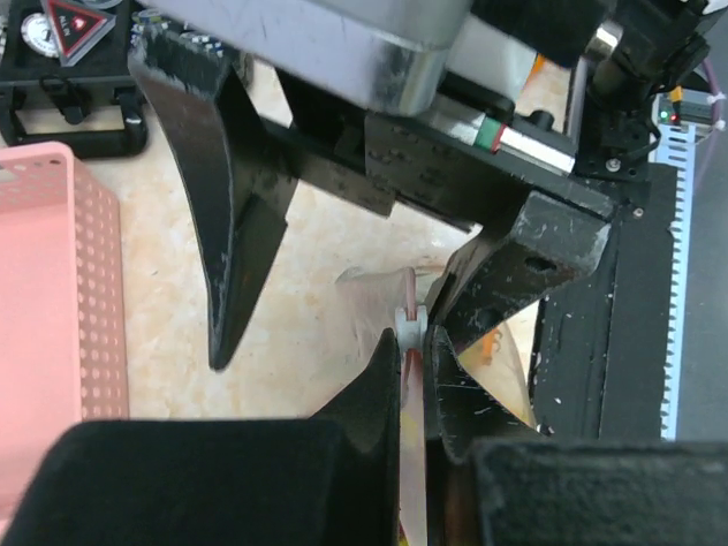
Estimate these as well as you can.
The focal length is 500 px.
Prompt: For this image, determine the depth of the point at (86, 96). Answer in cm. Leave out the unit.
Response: 50.9

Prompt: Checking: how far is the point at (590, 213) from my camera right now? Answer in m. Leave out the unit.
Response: 0.105

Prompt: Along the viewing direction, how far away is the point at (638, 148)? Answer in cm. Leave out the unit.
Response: 45.7

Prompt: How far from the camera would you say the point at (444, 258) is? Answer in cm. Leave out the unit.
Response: 46.8

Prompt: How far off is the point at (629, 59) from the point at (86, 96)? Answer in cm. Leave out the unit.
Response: 50.3

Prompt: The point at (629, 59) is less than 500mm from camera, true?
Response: Yep.

